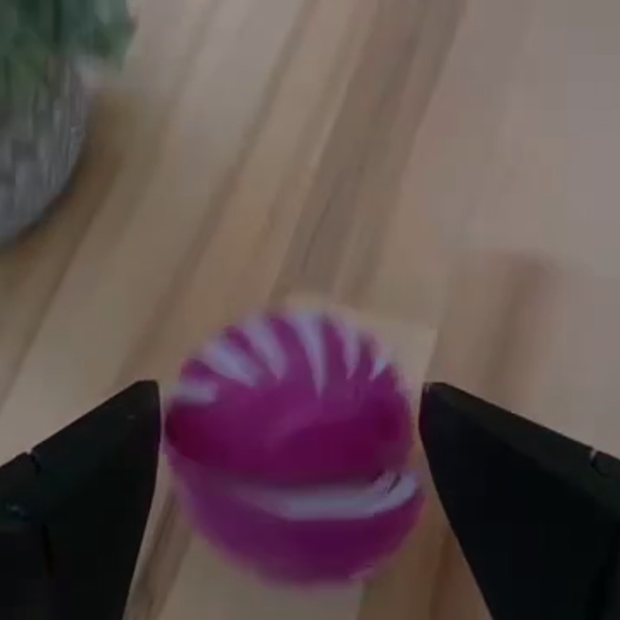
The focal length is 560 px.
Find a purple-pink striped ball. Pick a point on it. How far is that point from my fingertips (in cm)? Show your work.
Where the fingertips would meet: at (291, 412), depth ≈ 11.0 cm
Purple-pink striped ball: at (291, 445), depth ≈ 10.0 cm
Forward = object depth − fingertip depth = 10.0 − 11.0 = -1.0 cm
Right of the fingertips ≈ -0.1 cm
Down from the fingertips ≈ 0.4 cm
Straight-line distance = √(forward² + right² + down²) = √((-1.0)² + (-0.1)² + 0.4²) = 1.1 cm
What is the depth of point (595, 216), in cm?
14.5
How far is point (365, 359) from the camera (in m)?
0.109
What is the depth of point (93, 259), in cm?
17.5
